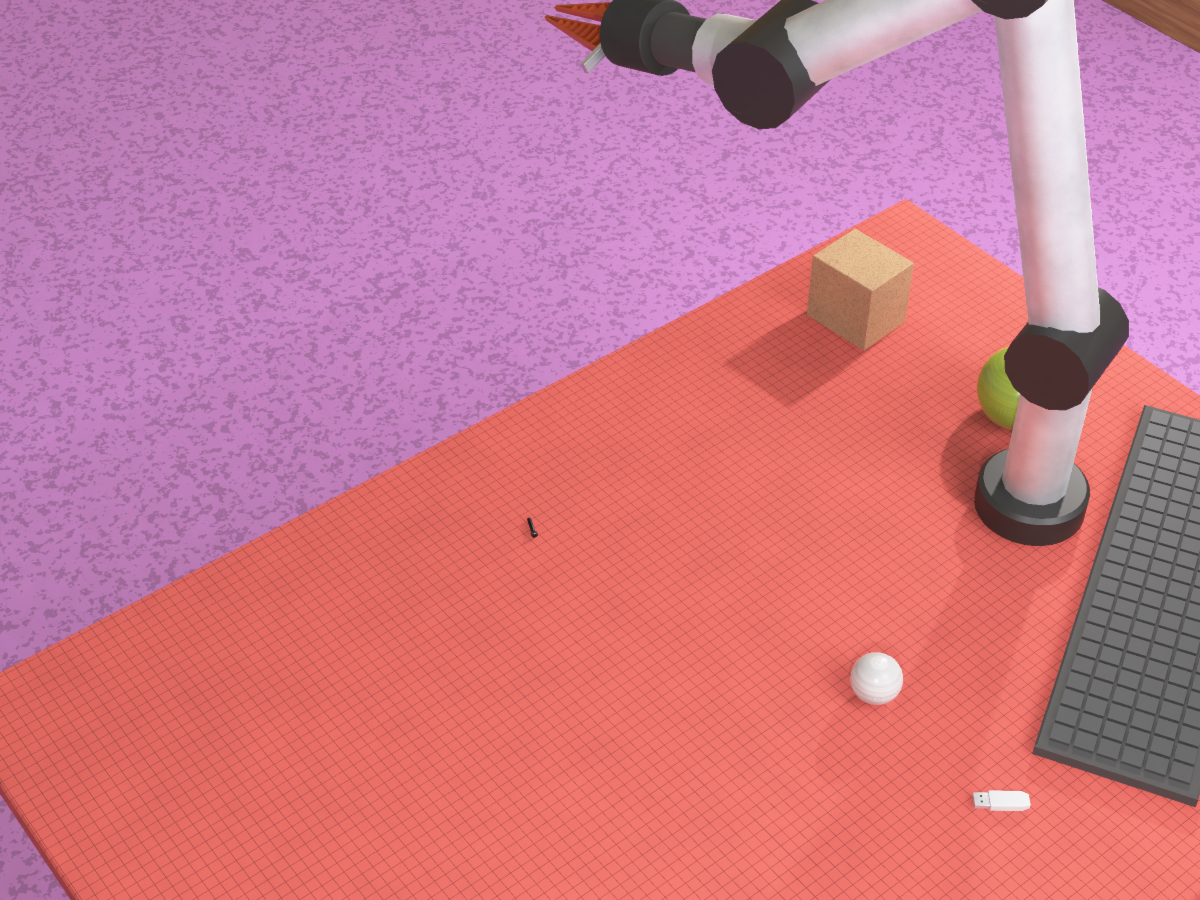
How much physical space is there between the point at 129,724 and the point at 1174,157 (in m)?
2.231

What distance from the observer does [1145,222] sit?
3010 mm

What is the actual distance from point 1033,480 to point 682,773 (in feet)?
1.359

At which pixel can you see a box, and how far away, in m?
[859,288], 1.799 m

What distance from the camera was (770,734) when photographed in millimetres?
1507

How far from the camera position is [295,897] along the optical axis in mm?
1399

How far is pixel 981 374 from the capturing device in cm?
174.2

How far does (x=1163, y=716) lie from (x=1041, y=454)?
0.805ft

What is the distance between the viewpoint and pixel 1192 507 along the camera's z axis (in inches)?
65.73

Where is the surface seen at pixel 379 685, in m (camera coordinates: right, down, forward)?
(-0.183, 0.195, 1.543)

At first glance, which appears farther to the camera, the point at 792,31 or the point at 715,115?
the point at 715,115

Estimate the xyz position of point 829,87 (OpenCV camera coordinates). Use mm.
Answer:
(405, -640, 3286)

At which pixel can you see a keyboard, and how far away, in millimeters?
[1139,627], 1566 millimeters

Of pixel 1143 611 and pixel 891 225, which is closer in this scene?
pixel 1143 611

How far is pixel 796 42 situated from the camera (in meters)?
1.433

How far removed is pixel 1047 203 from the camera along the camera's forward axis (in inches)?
56.77

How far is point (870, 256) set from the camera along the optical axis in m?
1.825

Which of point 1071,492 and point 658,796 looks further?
point 1071,492

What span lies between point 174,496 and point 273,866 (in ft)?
4.019
